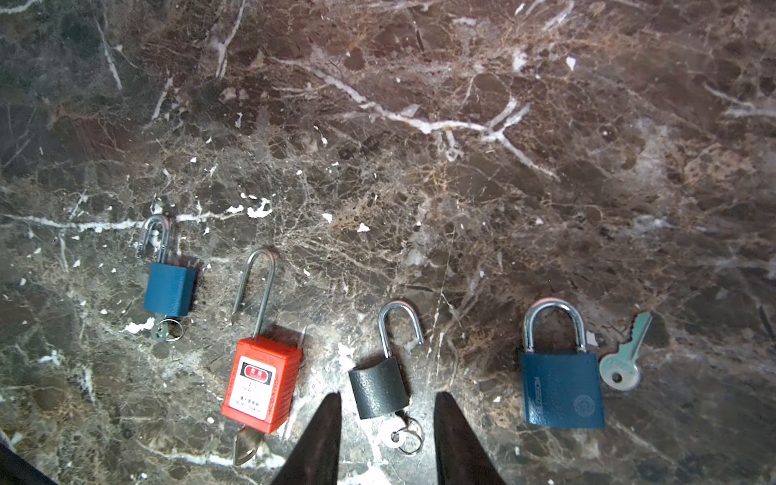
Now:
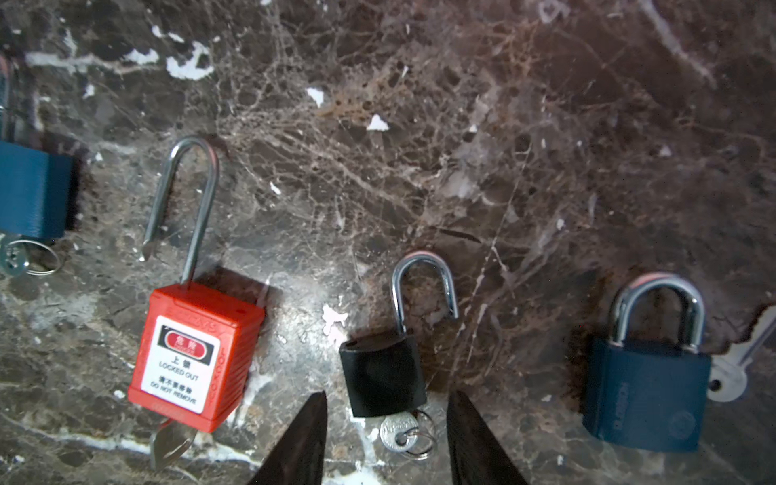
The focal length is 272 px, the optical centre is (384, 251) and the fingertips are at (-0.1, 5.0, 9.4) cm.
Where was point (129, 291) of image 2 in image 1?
[220, 346]
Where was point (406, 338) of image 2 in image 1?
[389, 358]
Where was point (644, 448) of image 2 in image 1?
[569, 429]
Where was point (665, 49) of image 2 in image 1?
[524, 164]
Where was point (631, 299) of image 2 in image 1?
[531, 318]
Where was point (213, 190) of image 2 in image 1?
[272, 277]
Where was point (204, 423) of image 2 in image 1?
[266, 426]
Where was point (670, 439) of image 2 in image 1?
[578, 418]
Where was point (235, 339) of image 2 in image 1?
[285, 367]
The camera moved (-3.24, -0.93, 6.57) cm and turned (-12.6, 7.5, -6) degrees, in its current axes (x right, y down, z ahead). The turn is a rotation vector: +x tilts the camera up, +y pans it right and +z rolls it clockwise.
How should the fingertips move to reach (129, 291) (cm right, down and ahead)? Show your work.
Match in image 1: (220, 346)
Lens distortion: small
With the camera's turn undone = (220, 346) rotated by (12.6, -7.5, 6) degrees = (170, 268)
Parallax in x = 170 − 129 = 41 px
Pixels from centre = 170 − 384 = -214 px
Depth = (focal length × move right − pixels from centre × move ahead) / parallax = (272 × (-3.24) − (-214) × 6.57) / 41 = (-881.28 − (-1405.98)) / 41 = 524.7 / 41 = 12.8 cm
Right of the camera ≈ -12.0 cm
Down from the camera ≈ 1.7 cm
Offset = (right, down, depth) − fingertips = (-12.0, 1.7, 12.8) − (-0.1, 5.0, 9.4) = (-11.9, -3.3, 3.4) cm
Between the fingers? no
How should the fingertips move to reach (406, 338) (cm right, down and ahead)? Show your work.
Match in image 1: (389, 358)
Lens distortion: small
With the camera's turn undone = (389, 358) rotated by (12.6, -7.5, 6) degrees = (346, 292)
Parallax in x = 346 − 406 = -60 px
Pixels from centre = 346 − 384 = -38 px
Depth = (focal length × move right − pixels from centre × move ahead) / parallax = (272 × (-3.24) − (-38) × 6.57) / (-60) = (-881.28 − (-249.66)) / (-60) = -631.62 / (-60) = 10.5 cm
Right of the camera ≈ 0.8 cm
Down from the camera ≈ 3.1 cm
Offset = (right, down, depth) − fingertips = (0.8, 3.1, 10.5) − (-0.1, 5.0, 9.4) = (0.9, -1.9, 1.1) cm
Between the fingers? no
